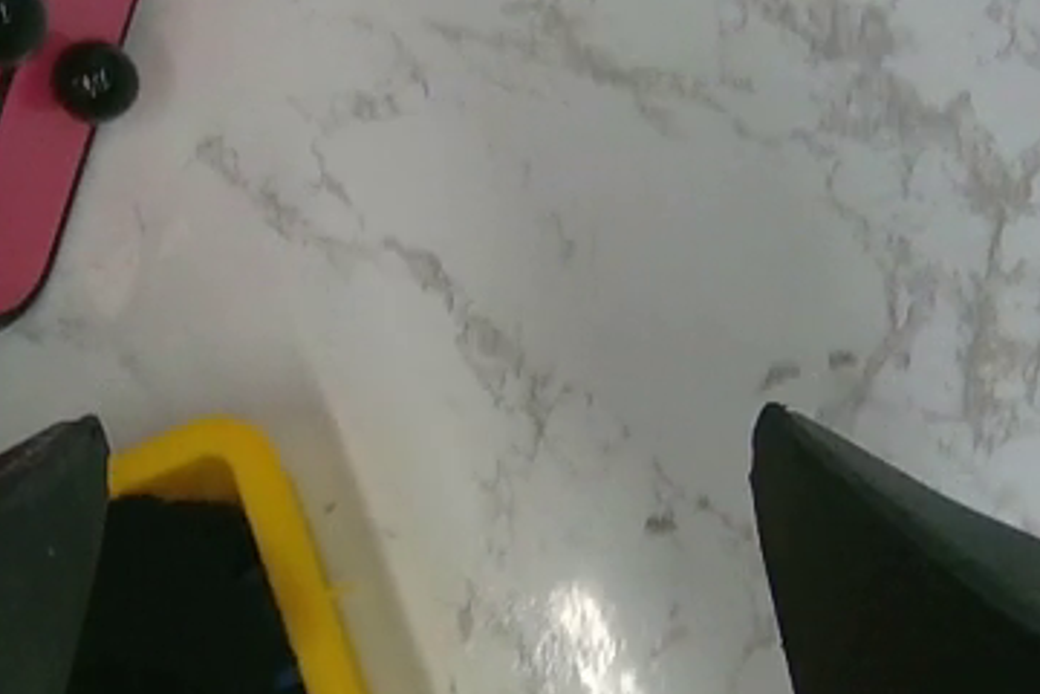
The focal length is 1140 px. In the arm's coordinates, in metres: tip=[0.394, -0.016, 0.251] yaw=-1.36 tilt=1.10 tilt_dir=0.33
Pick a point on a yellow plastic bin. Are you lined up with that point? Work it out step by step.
Yellow plastic bin: pixel (223, 461)
Going straight down, the gripper lands at: (606, 488)
Error right in the picture ≈ -0.110 m
Error up in the picture ≈ 0.009 m
Picture right, in the arm's axes = (cos(yaw), sin(yaw)) = (cos(-1.36), sin(-1.36)) = (0.209, -0.978)
Picture up, in the arm's axes = (-sin(yaw), cos(yaw)) = (0.978, 0.209)
Move = error right · picture right + error up · picture up = -0.110 · (0.209, -0.978) + 0.009 · (0.978, 0.209) = (-0.014, 0.109) m
New position = tip + move = (0.394, -0.016) + (-0.014, 0.109) = (0.380, 0.093) m
Distance to move = √((-0.014)² + 0.109²) = 0.110 m
Lined up (within 0.02 m)? 0.110 ≥ 0.02, so no
